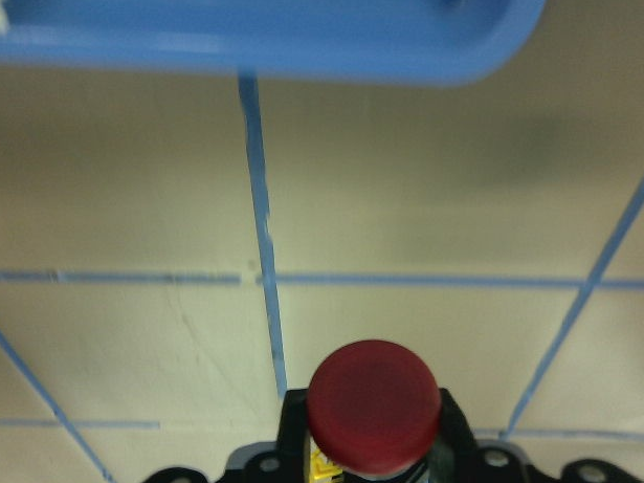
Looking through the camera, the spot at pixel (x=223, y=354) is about 43.7 cm away.
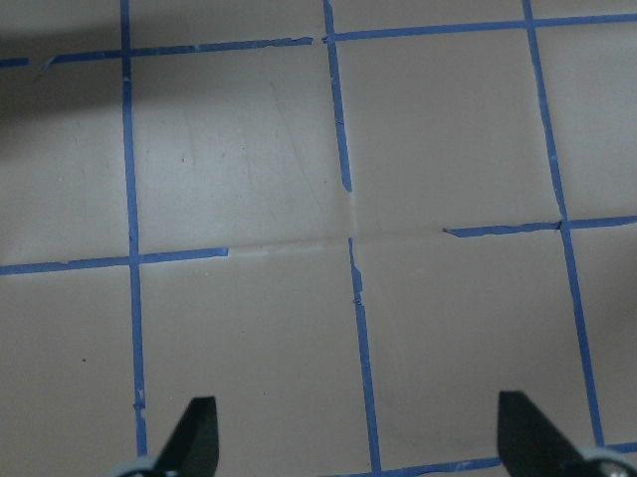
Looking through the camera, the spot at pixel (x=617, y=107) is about 54.0 cm away.
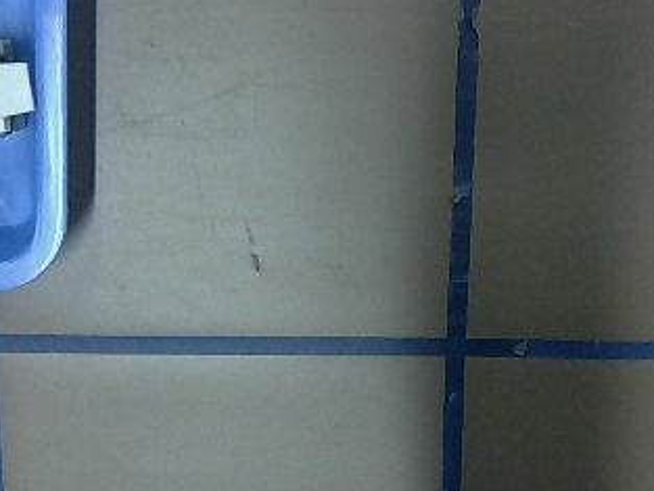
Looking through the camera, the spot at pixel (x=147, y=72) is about 46.4 cm away.
